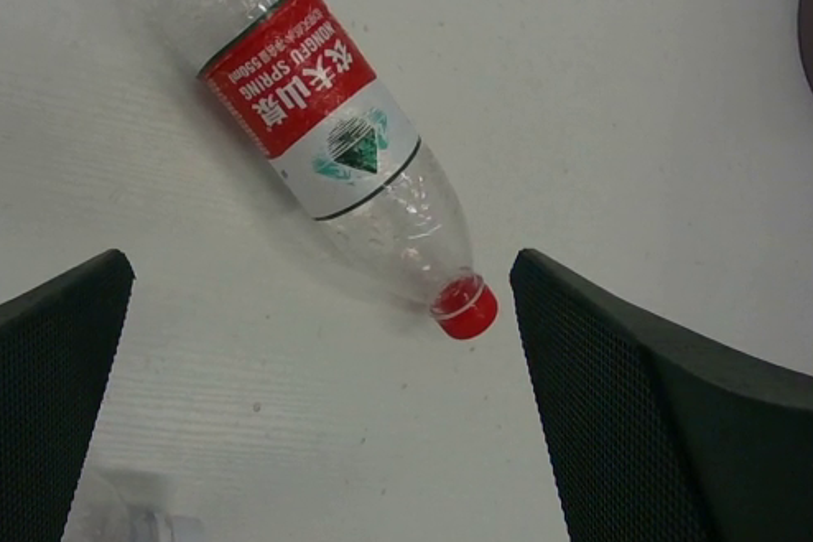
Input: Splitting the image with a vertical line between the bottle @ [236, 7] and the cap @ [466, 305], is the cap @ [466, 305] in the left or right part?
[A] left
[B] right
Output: [B]
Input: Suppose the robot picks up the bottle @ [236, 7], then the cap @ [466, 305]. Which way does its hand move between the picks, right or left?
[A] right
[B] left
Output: [A]
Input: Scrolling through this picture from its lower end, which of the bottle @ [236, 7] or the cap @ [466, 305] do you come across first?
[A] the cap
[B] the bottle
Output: [A]
